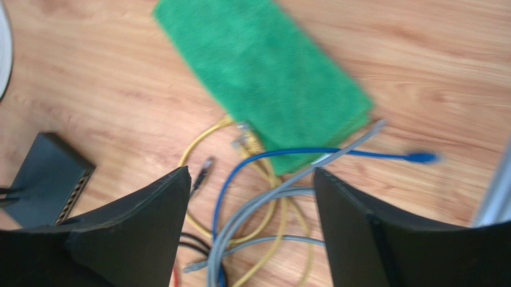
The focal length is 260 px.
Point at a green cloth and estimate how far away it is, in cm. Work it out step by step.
Position in the image: (264, 72)
Endpoints: (220, 105), (298, 26)
Apparent size = sqrt((298 - 220)**2 + (105 - 26)**2) = 111 px
Physical size ~ 14.4 cm
Distance from the camera = focal length * physical size / apparent size = 260 * 14.4 / 111 = 33.7 cm
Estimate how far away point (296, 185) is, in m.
0.35
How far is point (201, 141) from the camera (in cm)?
37.7
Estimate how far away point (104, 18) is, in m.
0.40
